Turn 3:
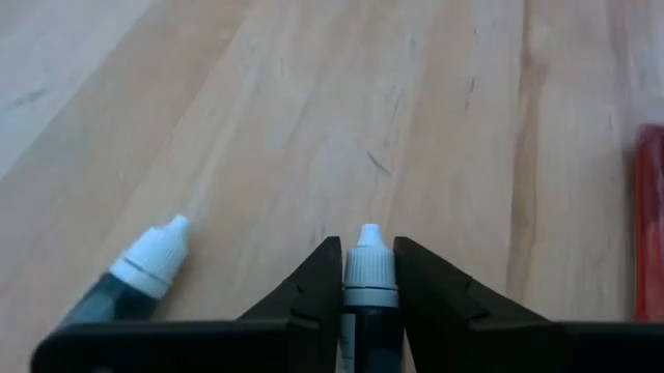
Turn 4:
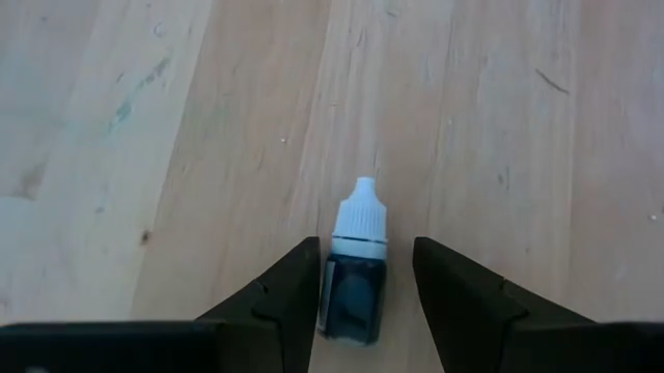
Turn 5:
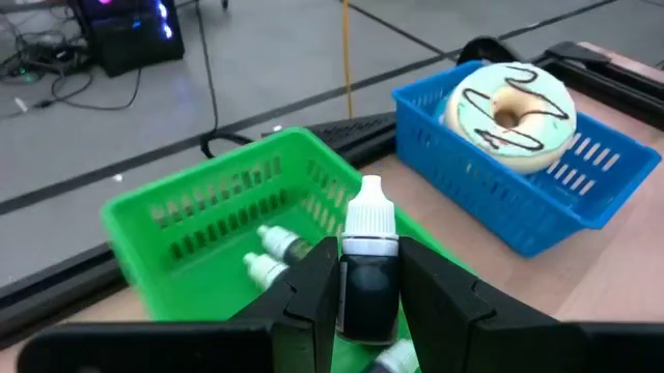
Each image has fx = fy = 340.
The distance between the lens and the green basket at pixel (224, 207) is 19 cm.
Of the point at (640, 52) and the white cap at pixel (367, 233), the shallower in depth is the white cap at pixel (367, 233).
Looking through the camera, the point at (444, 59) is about 230 cm away.
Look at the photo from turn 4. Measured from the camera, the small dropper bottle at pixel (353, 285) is 9 cm away.
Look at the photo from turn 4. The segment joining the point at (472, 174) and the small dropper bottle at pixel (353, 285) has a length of 6 cm.
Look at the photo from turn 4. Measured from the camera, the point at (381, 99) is 12 cm away.
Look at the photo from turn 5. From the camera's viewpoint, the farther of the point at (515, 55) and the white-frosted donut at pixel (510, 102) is the point at (515, 55).
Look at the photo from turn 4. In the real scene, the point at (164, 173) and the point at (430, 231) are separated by 9 cm, point to point.
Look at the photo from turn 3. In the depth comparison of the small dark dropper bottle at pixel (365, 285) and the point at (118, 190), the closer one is the small dark dropper bottle at pixel (365, 285).
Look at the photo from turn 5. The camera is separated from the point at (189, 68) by 191 cm.
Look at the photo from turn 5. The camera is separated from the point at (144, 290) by 12 cm.
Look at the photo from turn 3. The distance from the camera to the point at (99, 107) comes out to 14 cm.
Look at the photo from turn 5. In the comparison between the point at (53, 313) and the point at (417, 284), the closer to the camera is the point at (417, 284).
